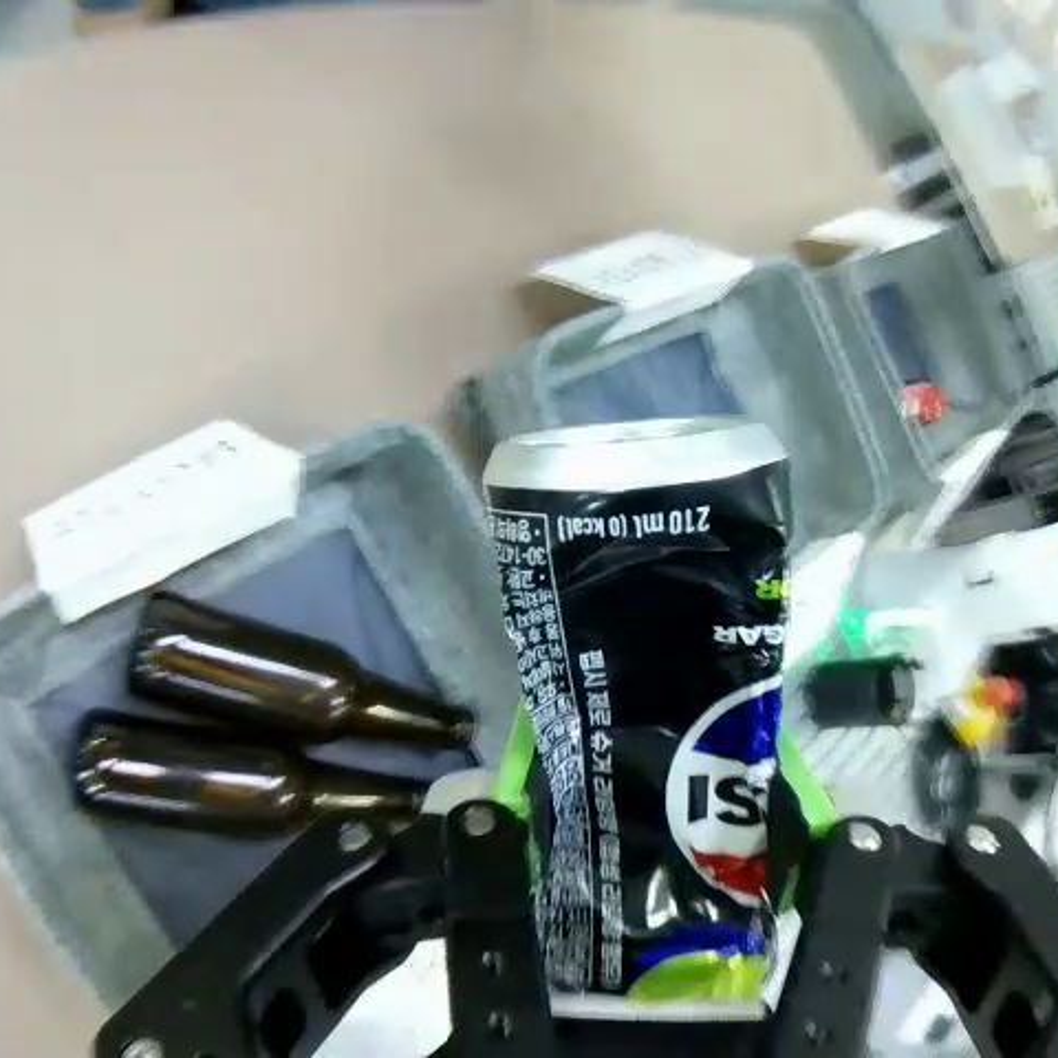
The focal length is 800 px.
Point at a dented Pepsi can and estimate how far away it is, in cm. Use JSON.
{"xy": [640, 534], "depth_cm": 11.3}
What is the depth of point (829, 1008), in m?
0.078
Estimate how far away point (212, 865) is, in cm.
37.0
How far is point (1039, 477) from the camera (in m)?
1.944
